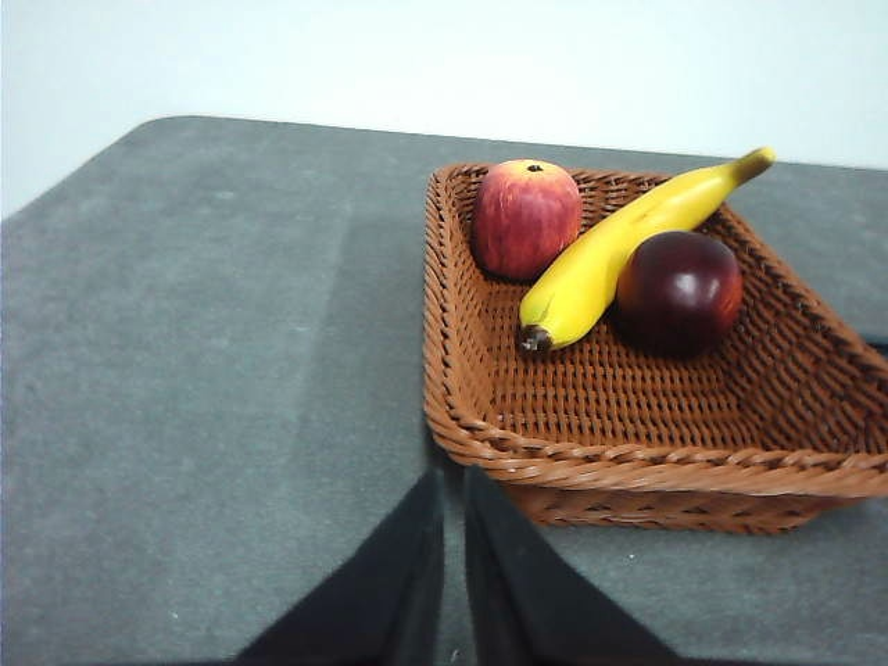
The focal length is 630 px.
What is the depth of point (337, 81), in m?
0.660
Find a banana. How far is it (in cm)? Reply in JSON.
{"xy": [572, 294], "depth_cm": 33.1}
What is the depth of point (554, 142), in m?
0.709
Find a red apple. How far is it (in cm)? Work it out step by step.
Pixel: (529, 204)
Endpoints: (526, 160), (526, 279)
Span in the image = 279 - 160 = 119 px
True span ≈ 7.3 cm
Distance = focal length · true span / span in the image = 630 · 7.3 / 119 = 38.6 cm
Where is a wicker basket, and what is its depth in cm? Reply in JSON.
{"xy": [754, 436], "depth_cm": 30.2}
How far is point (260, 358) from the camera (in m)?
0.335
